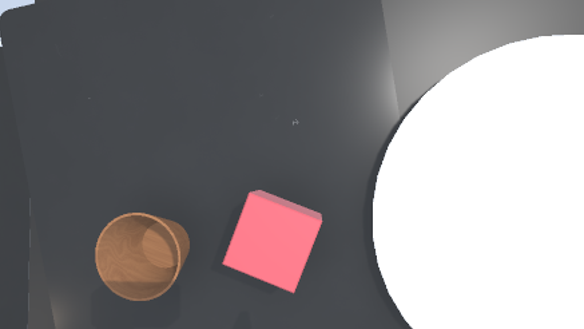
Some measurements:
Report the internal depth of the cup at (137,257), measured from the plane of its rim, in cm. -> 5
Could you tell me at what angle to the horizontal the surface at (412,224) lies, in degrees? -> 7
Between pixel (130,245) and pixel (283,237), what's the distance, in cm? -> 13
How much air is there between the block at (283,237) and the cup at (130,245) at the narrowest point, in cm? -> 3
